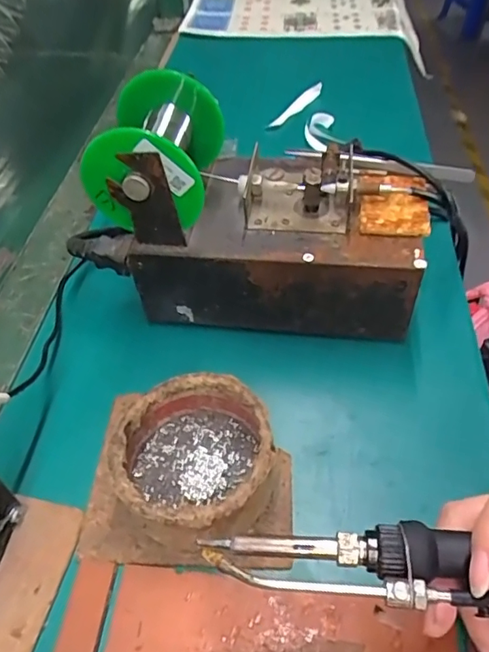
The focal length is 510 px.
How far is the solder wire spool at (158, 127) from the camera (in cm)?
30.8
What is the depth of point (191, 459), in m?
0.250
